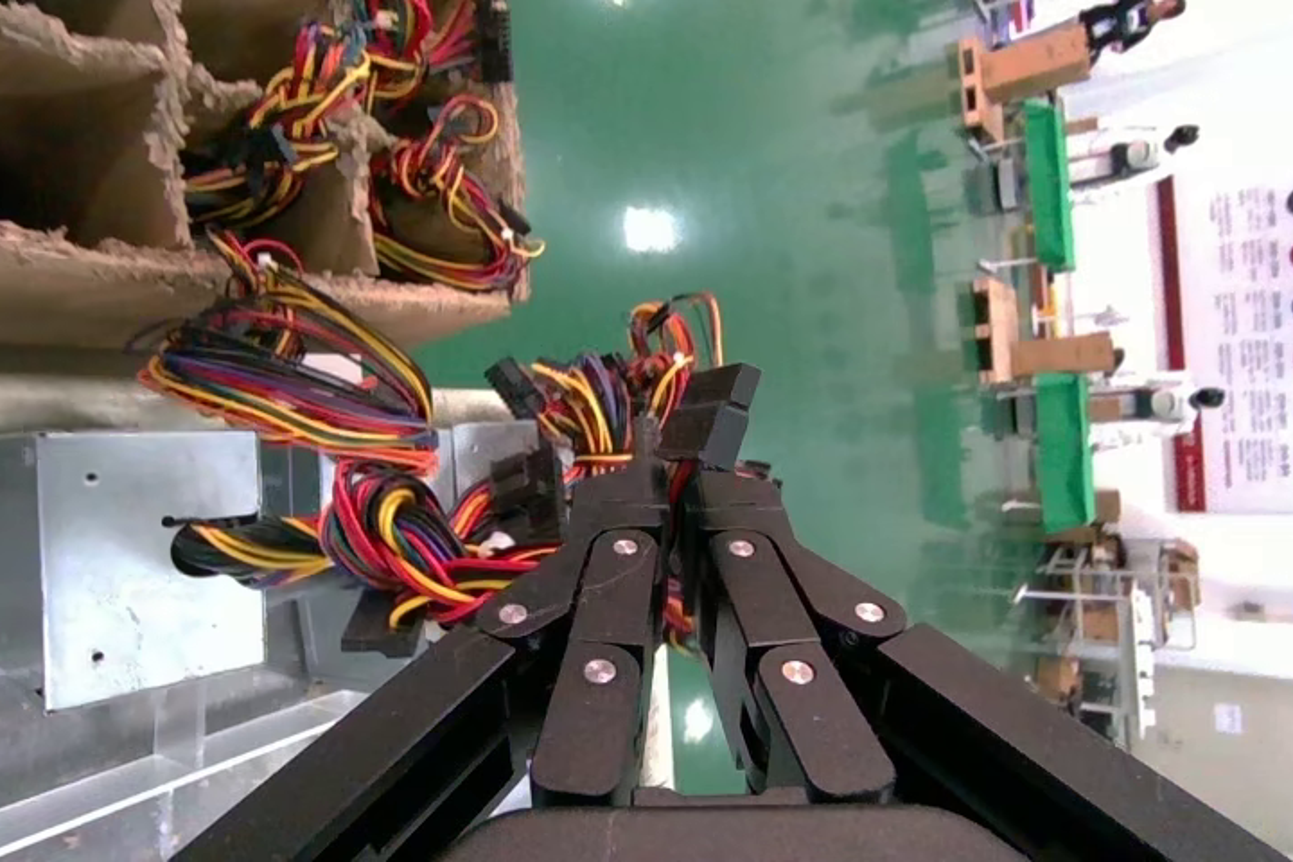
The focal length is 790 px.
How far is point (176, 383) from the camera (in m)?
0.27
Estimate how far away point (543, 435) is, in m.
0.46
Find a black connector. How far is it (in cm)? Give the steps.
Location: (509, 378)
Edge pixels: (498, 363), (536, 415)
Apparent span = sqrt((536 - 498)**2 + (415 - 363)**2) = 64 px
Real span ~ 4.1 cm
Depth = focal length * real span / apparent span = 790 * 4.1 / 64 = 50.6 cm
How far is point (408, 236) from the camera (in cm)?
49.2
